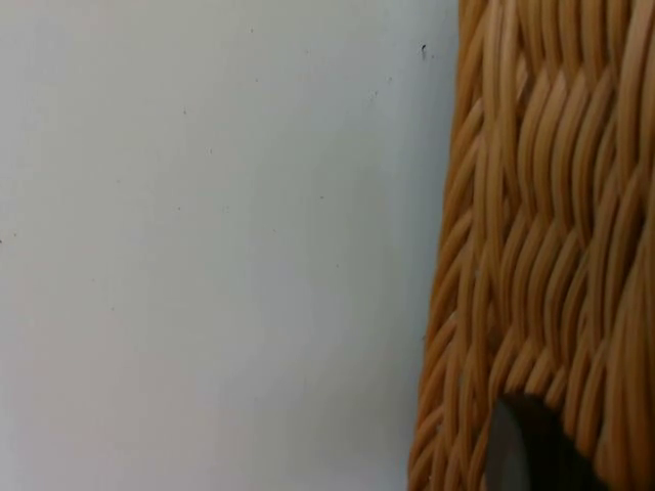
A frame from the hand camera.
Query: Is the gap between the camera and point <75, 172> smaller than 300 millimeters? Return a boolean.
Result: True
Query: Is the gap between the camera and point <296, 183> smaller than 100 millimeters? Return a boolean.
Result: False
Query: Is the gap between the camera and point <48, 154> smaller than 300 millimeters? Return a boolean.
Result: True
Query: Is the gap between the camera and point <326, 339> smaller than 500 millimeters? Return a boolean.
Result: True
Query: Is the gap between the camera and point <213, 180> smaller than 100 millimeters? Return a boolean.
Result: False
